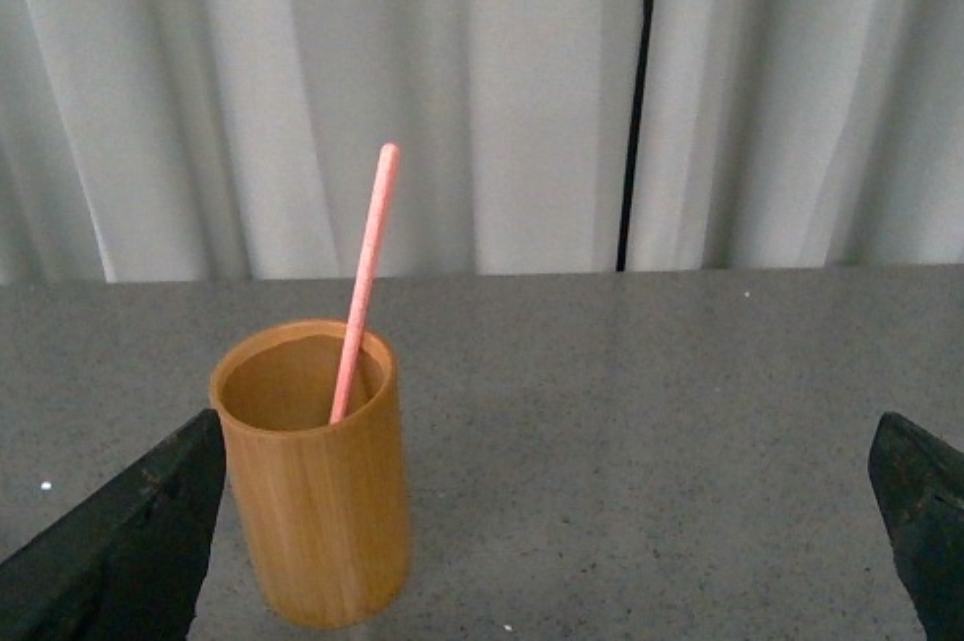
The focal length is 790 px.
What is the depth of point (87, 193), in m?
0.611
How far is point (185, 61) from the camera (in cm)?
60.4
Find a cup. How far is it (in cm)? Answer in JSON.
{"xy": [317, 484], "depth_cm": 32.2}
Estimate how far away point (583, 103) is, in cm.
58.1
